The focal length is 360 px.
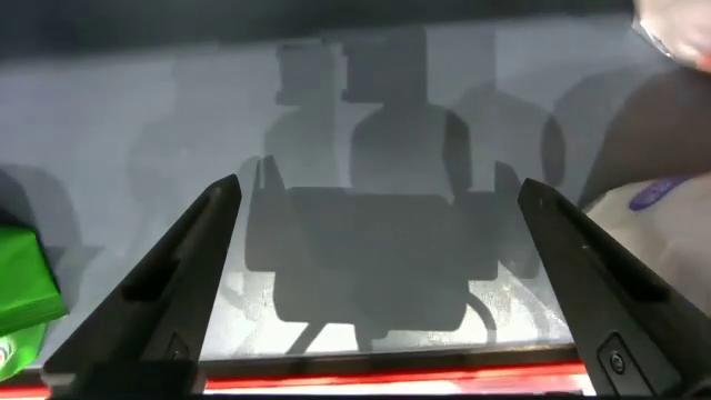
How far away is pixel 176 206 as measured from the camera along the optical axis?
15.6 centimetres

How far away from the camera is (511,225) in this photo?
0.153 meters

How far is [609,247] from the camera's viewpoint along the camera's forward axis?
3.62 inches

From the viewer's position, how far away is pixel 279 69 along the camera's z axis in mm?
160

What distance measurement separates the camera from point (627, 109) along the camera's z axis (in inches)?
6.13

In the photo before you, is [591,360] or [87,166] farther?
[87,166]

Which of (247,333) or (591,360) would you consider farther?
(247,333)

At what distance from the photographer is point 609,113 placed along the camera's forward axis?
6.13 inches

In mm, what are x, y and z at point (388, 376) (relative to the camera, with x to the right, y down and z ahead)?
(13, 71, 151)

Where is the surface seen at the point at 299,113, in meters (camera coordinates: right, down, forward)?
(-0.025, -0.038, 0.158)

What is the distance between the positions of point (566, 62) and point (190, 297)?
169mm

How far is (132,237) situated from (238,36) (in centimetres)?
9.8

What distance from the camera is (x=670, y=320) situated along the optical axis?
0.073 meters

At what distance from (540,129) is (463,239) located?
0.188 ft

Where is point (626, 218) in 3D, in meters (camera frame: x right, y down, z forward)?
(0.091, 0.005, 0.124)

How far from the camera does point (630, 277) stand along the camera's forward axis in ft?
0.279

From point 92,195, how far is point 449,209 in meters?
0.153

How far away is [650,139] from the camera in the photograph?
6.10 inches

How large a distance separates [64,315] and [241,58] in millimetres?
133

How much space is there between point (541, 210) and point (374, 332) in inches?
3.15
